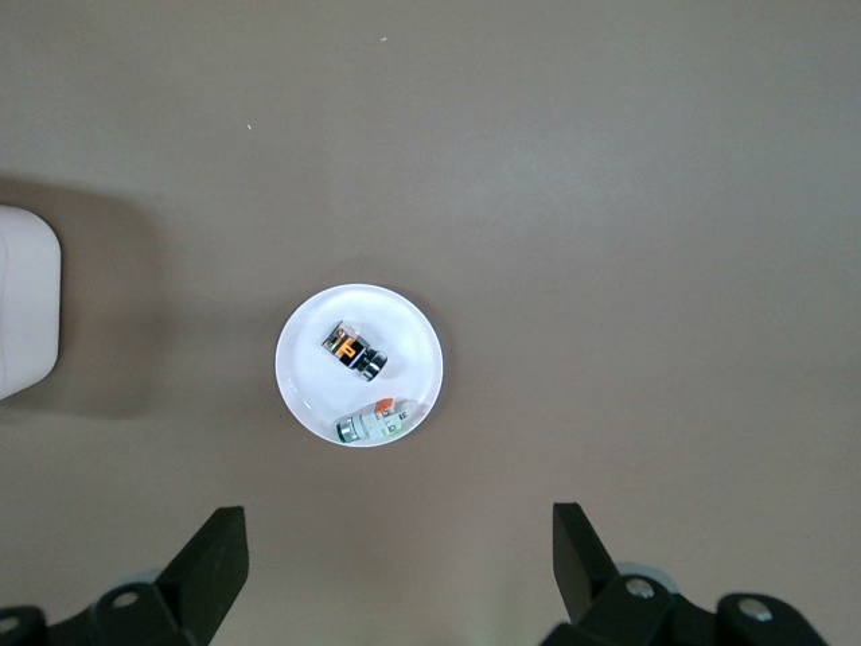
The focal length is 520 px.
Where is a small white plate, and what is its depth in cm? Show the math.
Location: (320, 390)
Edge pixels: (276, 365), (441, 365)
Size in the image = 441 - 276 = 165 px
Actual size: about 18.2 cm
Distance = focal length * actual size / size in the image = 520 * 18.2 / 165 = 57.4 cm
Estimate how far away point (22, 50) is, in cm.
53.5
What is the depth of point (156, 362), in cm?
58.9
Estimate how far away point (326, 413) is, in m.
0.589
